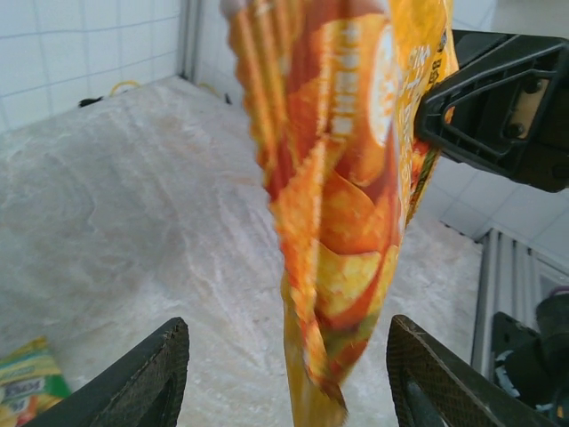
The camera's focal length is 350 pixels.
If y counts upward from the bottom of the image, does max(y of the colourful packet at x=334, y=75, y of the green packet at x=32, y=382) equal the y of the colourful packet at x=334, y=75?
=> yes
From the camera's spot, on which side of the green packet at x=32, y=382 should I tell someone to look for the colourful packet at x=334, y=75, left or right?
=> right
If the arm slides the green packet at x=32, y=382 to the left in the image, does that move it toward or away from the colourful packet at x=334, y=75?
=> away from
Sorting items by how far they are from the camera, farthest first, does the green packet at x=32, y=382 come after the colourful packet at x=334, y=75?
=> no
